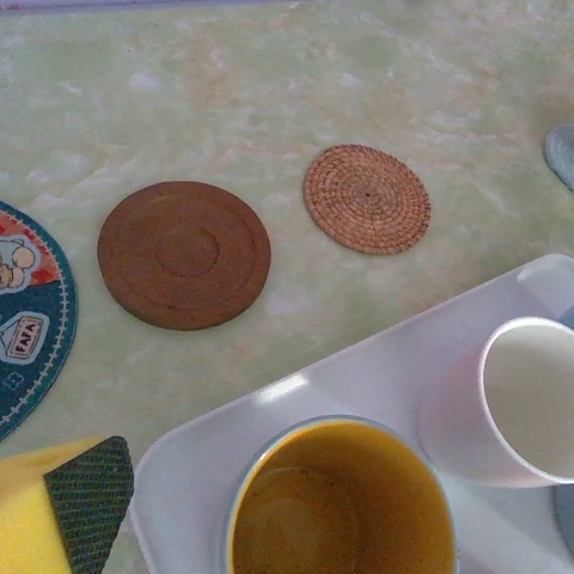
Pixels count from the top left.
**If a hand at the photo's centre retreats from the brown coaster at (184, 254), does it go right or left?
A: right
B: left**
A

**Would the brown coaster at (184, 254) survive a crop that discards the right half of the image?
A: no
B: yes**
B

